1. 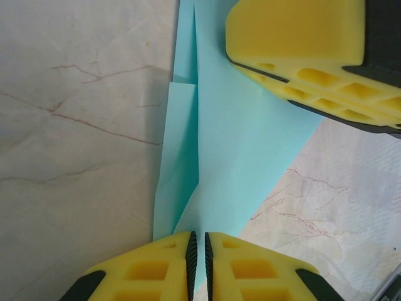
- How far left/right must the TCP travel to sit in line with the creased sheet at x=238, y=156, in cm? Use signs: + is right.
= +1.6
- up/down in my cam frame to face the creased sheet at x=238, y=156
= up
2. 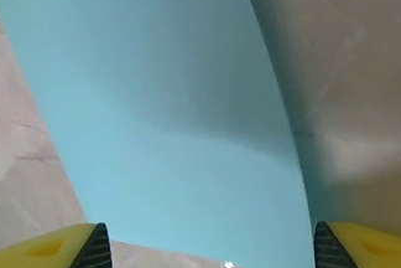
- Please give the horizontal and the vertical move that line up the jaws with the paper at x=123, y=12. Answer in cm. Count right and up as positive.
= -1.9, +3.6
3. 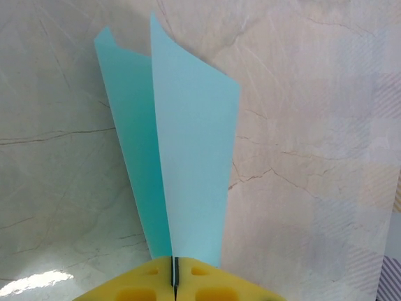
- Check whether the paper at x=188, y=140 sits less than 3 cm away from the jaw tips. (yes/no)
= no
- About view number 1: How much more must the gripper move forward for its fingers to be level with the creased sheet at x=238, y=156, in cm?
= 2.0
